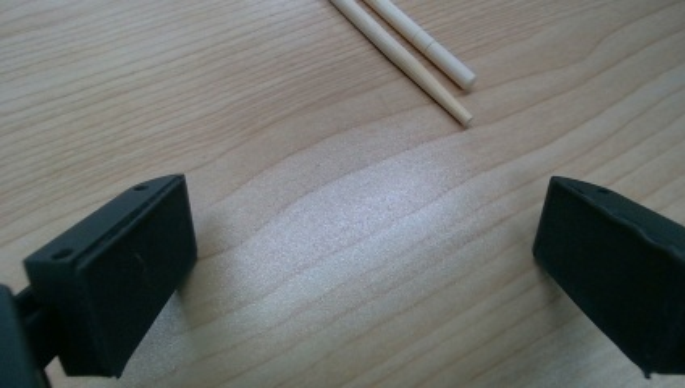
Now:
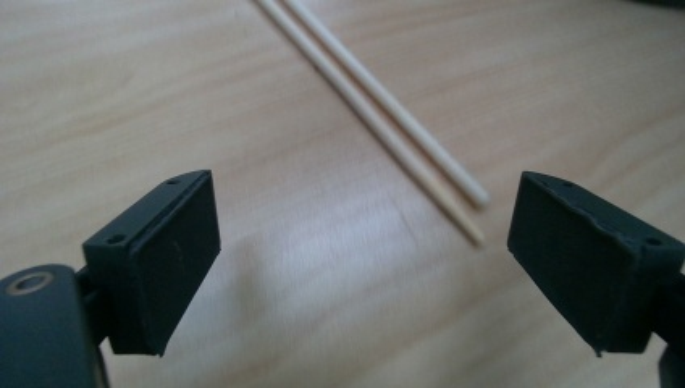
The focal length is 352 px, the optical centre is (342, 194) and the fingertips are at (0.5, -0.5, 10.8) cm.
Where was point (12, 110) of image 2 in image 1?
out of view
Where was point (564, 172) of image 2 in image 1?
[557, 57]
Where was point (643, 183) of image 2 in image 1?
[644, 69]
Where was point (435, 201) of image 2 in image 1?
[419, 85]
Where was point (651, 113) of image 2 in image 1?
[652, 1]
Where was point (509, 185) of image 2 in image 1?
[498, 68]
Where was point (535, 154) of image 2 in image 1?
[525, 40]
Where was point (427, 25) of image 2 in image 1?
out of view
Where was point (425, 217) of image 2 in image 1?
[408, 101]
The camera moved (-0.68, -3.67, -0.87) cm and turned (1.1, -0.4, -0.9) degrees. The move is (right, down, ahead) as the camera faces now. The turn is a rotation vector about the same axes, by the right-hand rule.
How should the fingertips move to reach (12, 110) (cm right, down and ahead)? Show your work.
Same point in image 1: out of view, so can't triangulate
Depth: about 13.8 cm
Right of the camera: about -13.1 cm
Down from the camera: about -3.3 cm
Offset = (right, down, depth) - fingertips = (-13.1, -3.3, 13.8) - (0.5, -0.5, 10.8) = (-13.6, -2.8, 3.0) cm
Between the fingers? no
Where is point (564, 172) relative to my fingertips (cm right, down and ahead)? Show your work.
Same point in image 1: (557, 57)
Lens distortion: small
Corrected for the turn = (557, 57) rotated by (-1.1, 0.4, 0.9) degrees = (561, 68)
Disparity in y = 68 - 172 = -104 px
Pixels from centre = 68 - 194 = -126 px
Depth = (focal length * move down - pixels from centre * move ahead) / disparity = (352 * (-3.67) - (-126) * (-0.87)) / (-104) = (-1291.84 - 109.62) / (-104) = -1401.46 / (-104) = 13.5 cm
Right of the camera = (x - centre x) * depth / focal length = (564 - 342) * 13.5 / 352 = 8.5 cm
Down from the camera = (y - centre y) * depth / focal length = (172 - 194) * 13.5 / 352 = -0.8 cm
Offset = (right, down, depth) - fingertips = (8.5, -0.8, 13.5) - (0.5, -0.5, 10.8) = (8.0, -0.3, 2.7) cm
Between the fingers? no
